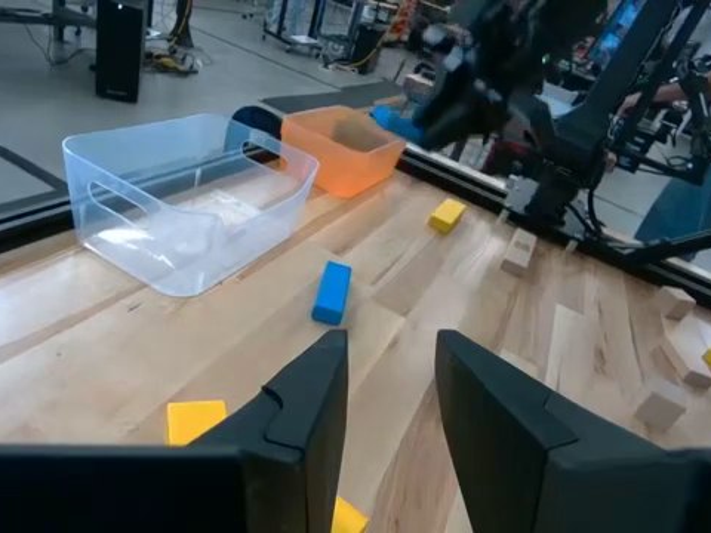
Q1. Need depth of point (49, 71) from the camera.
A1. 3170mm

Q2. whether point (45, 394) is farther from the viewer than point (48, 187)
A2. no

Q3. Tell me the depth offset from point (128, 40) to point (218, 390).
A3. -2683mm

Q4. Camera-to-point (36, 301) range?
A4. 327mm

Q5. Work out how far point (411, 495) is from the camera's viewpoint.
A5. 287mm

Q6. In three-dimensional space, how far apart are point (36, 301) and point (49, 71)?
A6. 3622mm

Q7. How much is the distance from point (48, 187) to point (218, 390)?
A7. 2211mm

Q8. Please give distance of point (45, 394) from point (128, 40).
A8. 3344mm

